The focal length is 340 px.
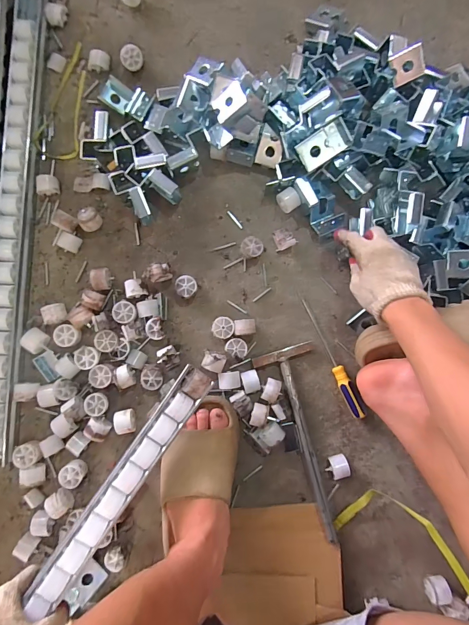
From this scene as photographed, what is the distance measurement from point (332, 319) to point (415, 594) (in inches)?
17.85

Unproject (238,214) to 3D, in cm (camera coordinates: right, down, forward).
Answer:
(0.6, -16.6, 58.2)

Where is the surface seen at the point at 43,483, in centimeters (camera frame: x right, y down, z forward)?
(-29.6, 26.5, 53.0)

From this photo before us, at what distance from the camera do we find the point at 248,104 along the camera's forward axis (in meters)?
0.494

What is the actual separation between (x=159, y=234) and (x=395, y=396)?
1.434 feet

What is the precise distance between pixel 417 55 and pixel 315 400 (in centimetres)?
56.3

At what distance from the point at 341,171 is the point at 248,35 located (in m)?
0.299

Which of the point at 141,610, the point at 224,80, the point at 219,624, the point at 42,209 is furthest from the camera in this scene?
the point at 42,209

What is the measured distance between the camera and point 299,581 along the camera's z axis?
51.9 cm

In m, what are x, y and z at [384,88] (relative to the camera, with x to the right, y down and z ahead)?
(0.250, -0.373, 0.569)

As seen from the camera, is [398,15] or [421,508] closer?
[421,508]

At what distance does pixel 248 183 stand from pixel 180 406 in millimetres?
380

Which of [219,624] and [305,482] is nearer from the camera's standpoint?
[219,624]

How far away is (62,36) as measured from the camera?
1.937 feet

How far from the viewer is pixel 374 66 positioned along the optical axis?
22.44 inches

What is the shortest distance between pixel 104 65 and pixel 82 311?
419 millimetres

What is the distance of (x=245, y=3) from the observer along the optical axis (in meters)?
0.599

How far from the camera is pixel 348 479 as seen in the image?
556 mm

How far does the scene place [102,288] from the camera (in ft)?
1.766

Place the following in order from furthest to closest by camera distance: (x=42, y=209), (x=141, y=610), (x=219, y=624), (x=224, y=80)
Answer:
(x=42, y=209) → (x=224, y=80) → (x=219, y=624) → (x=141, y=610)

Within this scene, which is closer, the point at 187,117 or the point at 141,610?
the point at 141,610

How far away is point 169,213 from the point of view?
57.9 cm

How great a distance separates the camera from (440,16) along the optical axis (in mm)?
633
